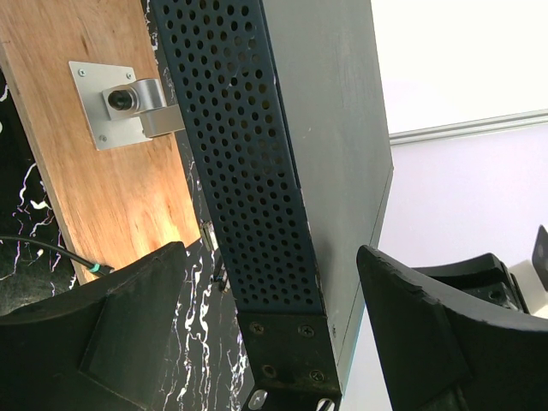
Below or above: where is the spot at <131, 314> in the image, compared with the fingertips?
below

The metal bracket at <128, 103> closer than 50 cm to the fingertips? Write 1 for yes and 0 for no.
1

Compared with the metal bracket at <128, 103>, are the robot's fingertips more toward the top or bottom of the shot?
bottom

